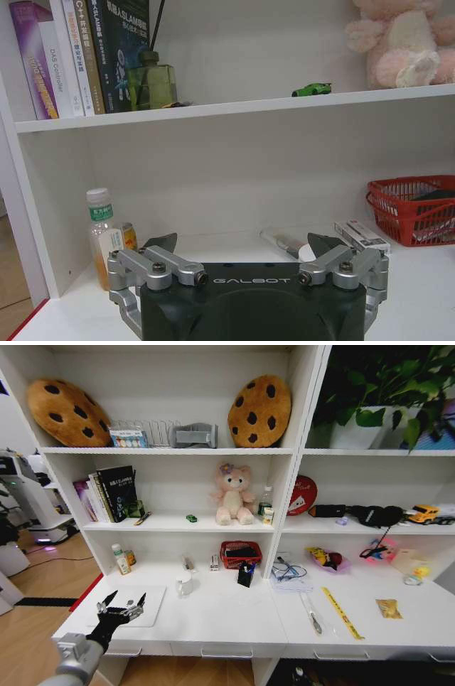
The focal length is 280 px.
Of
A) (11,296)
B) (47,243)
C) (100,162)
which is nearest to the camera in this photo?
(47,243)

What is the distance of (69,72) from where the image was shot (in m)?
0.505

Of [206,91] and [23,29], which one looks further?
[206,91]

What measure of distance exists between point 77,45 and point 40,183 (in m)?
0.264

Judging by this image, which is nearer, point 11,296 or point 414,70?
point 414,70

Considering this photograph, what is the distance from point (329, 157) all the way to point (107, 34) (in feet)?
1.886

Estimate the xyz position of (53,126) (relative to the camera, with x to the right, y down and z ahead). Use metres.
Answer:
(-0.300, -0.082, 0.476)

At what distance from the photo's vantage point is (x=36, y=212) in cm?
50.9

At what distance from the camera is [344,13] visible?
2.150ft

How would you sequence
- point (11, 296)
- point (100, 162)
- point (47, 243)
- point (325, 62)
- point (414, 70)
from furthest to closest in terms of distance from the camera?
point (11, 296), point (100, 162), point (325, 62), point (47, 243), point (414, 70)

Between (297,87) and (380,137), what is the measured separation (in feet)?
0.841

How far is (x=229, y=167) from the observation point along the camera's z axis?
0.738m

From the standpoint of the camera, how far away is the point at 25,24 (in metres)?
0.491

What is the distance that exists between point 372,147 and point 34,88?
773 millimetres

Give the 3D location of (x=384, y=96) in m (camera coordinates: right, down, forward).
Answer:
(0.263, -0.133, 0.470)

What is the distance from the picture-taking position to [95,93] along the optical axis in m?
0.513

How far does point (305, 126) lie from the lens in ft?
2.344

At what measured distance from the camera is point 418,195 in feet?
2.444

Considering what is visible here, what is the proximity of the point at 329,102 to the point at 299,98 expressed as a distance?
0.175 feet

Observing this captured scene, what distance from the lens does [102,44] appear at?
0.495m

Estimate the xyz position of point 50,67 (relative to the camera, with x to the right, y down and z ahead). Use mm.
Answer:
(-326, -196, 507)

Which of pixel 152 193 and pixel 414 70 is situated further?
pixel 152 193

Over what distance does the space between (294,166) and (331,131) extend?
5.08 inches
